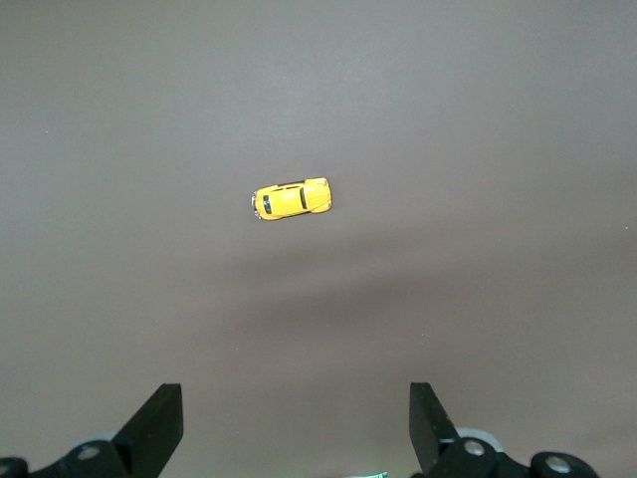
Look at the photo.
1. What's the depth to the surface at column 37, row 309? In centimetres, please. Just the number.
58.1
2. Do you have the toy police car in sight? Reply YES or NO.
NO.
3. Find the depth of the surface at column 60, row 275. In centimetres, please. Just the number.
56.9
4. Do you have the car in sight? Reply YES or NO.
YES.
